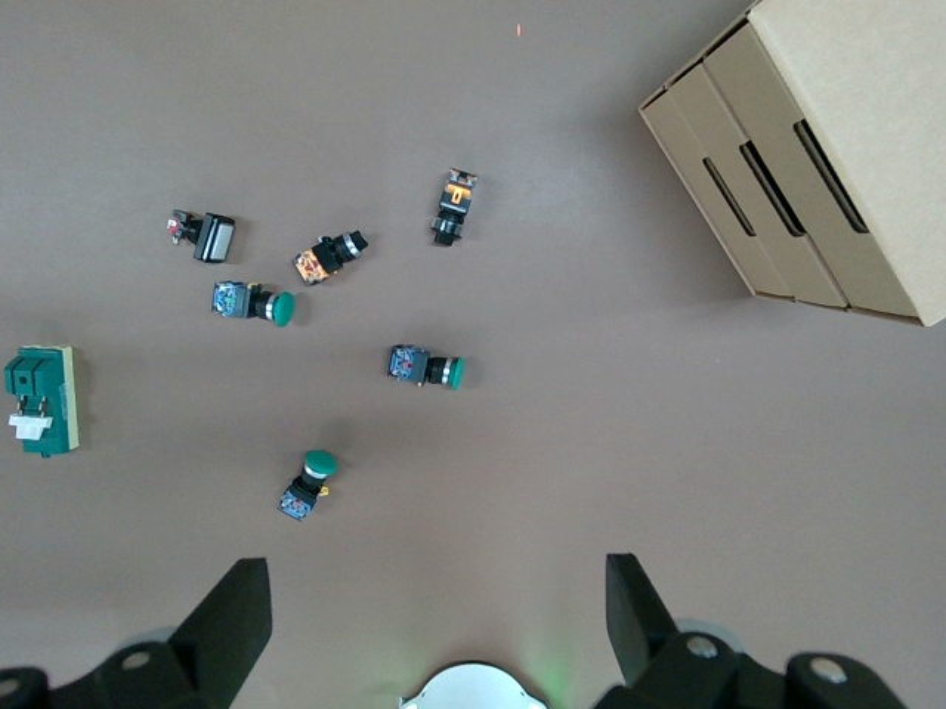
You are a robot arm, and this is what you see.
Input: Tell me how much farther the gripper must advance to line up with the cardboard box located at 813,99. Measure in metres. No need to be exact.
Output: 0.22 m
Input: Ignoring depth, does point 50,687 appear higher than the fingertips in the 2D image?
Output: No
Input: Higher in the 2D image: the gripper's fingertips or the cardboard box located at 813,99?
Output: The cardboard box located at 813,99
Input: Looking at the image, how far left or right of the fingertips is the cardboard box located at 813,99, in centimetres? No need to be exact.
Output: Right by 23 cm
